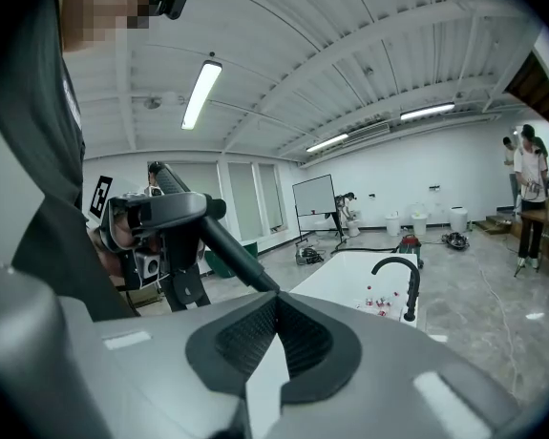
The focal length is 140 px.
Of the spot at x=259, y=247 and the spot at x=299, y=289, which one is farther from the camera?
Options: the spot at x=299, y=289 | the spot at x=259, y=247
the spot at x=259, y=247
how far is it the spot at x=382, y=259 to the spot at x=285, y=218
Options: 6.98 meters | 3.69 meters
3.69 meters
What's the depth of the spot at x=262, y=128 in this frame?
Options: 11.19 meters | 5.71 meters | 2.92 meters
2.92 meters
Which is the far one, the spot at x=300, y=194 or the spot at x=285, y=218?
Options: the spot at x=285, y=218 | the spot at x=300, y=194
the spot at x=285, y=218
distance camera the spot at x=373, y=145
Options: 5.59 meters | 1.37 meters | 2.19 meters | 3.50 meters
3.50 meters
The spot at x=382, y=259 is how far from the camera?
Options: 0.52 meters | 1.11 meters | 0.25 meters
1.11 meters
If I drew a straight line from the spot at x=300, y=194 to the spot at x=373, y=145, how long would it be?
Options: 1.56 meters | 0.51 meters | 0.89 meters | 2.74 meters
2.74 meters
